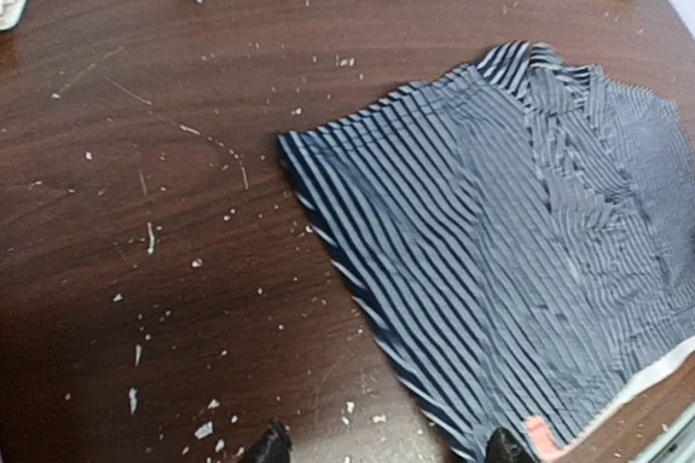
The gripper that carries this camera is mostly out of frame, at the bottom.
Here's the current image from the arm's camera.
In the wrist view, how should the gripper be shifted to sit in line with the striped cloth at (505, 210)? Reply in plain English.
The planar move that aligns the end effector with the striped cloth is 7.1 centimetres right and 0.1 centimetres up.
If the end effector travels 9.8 centimetres straight along where it's pointed, does it stop short of the striped cloth?
yes
